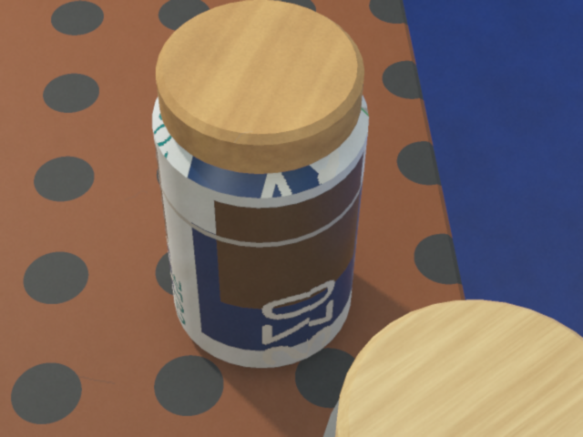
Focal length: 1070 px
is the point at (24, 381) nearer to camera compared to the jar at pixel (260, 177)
no
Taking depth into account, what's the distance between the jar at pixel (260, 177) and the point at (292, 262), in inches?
1.4
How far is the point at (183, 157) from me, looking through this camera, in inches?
11.3
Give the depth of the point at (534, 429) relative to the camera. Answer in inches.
7.9
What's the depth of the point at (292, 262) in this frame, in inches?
12.1
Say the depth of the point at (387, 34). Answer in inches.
18.2
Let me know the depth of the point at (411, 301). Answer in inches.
14.8
